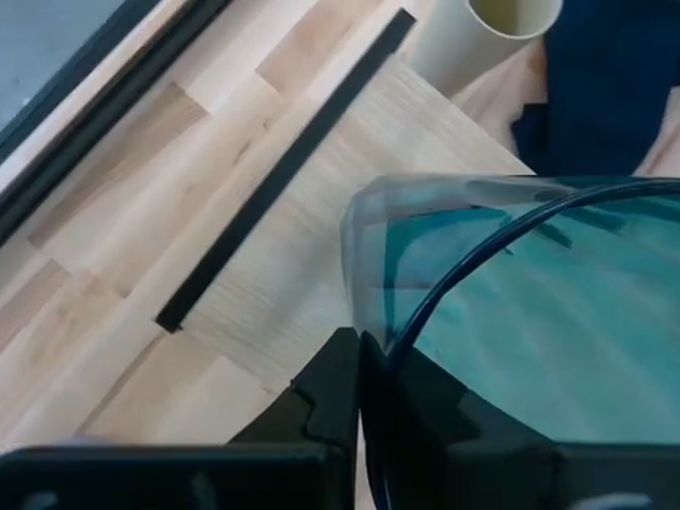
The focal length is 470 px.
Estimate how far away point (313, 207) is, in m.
0.285
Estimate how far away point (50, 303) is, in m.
0.384
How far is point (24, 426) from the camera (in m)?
0.369
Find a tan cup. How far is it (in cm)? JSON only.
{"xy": [476, 31], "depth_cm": 33.0}
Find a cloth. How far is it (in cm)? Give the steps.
Pixel: (622, 42)
Edges: (547, 64), (664, 109)
Size in pixels = sqrt((664 - 547)^2 + (109 - 64)^2) = 125 px
Real size: about 11.9 cm
Depth = focal length * real size / size in pixels = 470 * 11.9 / 125 = 44.7 cm
